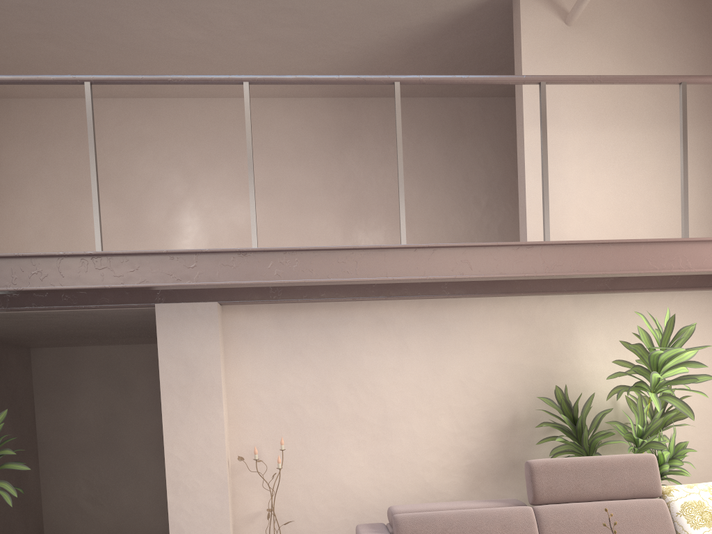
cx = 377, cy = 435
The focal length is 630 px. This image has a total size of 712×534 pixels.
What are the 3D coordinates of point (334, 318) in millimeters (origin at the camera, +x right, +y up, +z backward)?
(-301, 813, -4392)

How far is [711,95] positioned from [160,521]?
246 inches

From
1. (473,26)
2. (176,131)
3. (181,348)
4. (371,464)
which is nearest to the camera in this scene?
(181,348)

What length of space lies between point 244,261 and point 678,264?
2.62 m

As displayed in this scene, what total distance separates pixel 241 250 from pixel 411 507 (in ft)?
5.80

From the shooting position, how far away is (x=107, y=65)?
5.34m

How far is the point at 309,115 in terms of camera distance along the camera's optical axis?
19.9 ft

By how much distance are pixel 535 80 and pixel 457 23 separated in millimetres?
1713

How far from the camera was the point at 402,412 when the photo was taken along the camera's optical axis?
4467 mm

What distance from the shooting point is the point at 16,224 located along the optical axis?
5.88m

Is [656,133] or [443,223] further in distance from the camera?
[443,223]

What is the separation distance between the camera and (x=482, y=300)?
4.47 meters

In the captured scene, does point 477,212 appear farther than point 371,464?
Yes

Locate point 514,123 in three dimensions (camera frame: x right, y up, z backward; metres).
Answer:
(1.36, 3.09, -6.25)

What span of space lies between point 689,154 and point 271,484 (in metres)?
3.89

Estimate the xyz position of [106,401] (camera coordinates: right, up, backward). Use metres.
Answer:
(-2.84, 0.36, -6.61)

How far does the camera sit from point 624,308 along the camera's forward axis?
457 centimetres

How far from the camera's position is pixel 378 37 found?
5105 mm

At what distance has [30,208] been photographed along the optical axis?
5885mm

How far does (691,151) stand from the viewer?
15.3 ft

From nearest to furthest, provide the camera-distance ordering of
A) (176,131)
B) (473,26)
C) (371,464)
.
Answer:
(371,464) < (473,26) < (176,131)

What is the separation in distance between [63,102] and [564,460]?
221 inches

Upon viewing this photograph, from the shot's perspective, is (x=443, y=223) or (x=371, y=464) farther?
(x=443, y=223)
